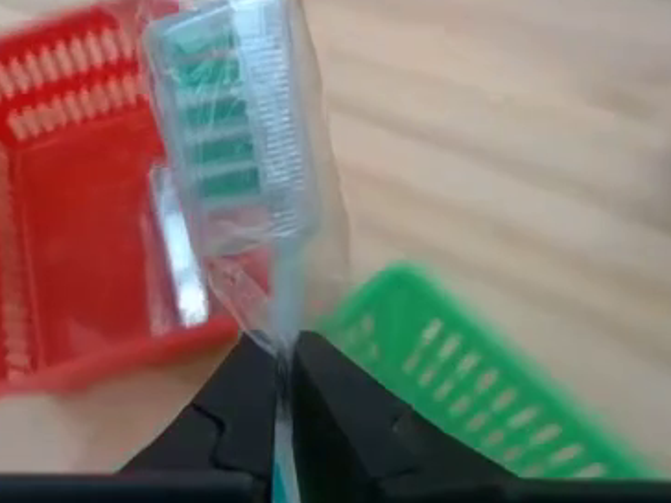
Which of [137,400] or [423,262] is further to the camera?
[423,262]

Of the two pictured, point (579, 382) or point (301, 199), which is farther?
point (579, 382)

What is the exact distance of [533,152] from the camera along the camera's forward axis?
0.265 metres

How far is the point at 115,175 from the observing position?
10.30 inches

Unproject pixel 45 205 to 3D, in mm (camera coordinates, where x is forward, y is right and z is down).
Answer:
(256, -133, -21)

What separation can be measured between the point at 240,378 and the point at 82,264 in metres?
0.189

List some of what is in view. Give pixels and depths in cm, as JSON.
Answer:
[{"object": "wrapped toothbrush", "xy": [236, 137], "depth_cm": 10.6}]

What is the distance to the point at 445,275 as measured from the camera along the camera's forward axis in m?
0.243

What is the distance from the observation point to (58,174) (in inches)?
10.32

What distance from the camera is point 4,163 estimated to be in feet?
0.830

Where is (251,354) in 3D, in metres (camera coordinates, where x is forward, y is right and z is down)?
(0.093, -0.013, 0.016)

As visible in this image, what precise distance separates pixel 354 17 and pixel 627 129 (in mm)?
130

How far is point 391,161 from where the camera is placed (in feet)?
0.868

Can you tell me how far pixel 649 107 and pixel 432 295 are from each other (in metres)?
0.156

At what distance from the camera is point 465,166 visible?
0.862 ft

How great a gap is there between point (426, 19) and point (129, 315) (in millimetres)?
196

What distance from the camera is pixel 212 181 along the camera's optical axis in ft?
0.351

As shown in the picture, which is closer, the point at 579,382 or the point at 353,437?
the point at 353,437
